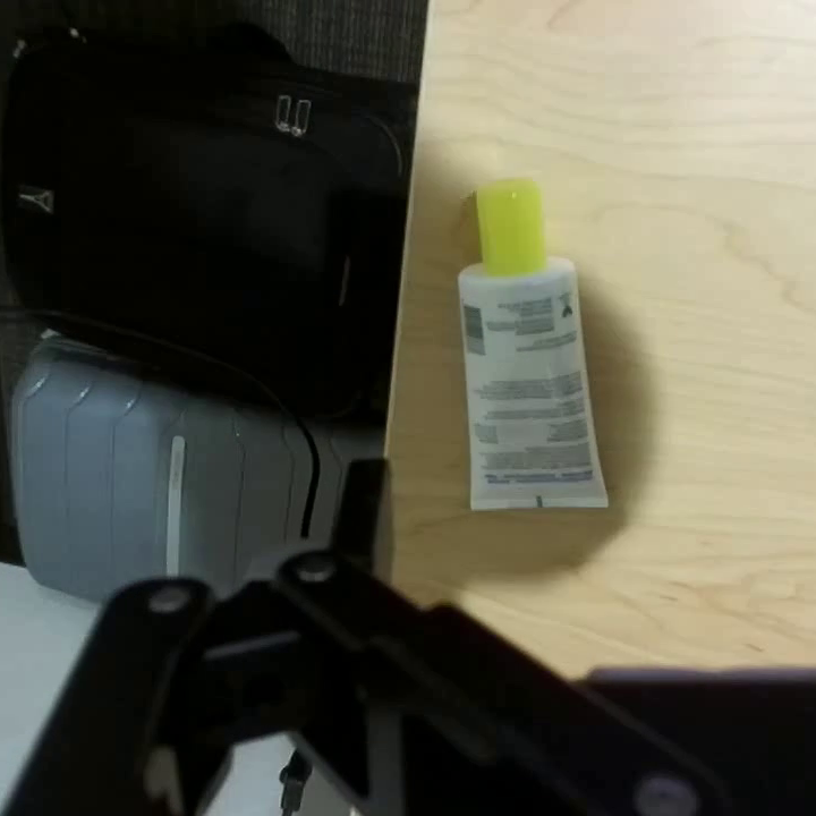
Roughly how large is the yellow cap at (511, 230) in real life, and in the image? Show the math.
Physical span ≈ 3.1 cm
Edge pixels: (507, 179), (515, 276)
Span in the image = √((515 - 507)² + (276 - 179)²) = 97 px
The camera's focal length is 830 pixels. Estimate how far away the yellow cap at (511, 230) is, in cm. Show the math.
Distance = focal length × physical span / span in the image = 830 × 3.1 / 97 = 26.5 cm
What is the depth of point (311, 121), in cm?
81.9
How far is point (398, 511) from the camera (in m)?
0.34
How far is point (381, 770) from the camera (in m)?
0.10
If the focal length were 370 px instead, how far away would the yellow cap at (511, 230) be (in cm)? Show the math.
Distance = focal length × physical span / span in the image = 370 × 3.1 / 97 = 11.8 cm
